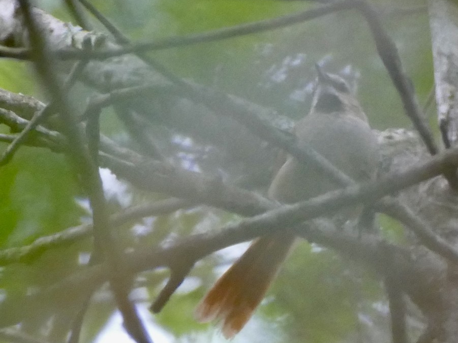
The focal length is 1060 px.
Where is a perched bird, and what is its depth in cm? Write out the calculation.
Position in the image: (295, 185)
Edge pixels: (222, 330), (356, 99)
Apparent size = √((356 − 222)² + (330 − 99)²) = 267 px
Real size ≈ 13.5 cm
Depth = focal length × real size / apparent size = 1060 × 13.5 / 267 = 53.6 cm
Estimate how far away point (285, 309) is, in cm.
54.2
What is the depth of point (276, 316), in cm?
54.6
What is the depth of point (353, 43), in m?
0.449
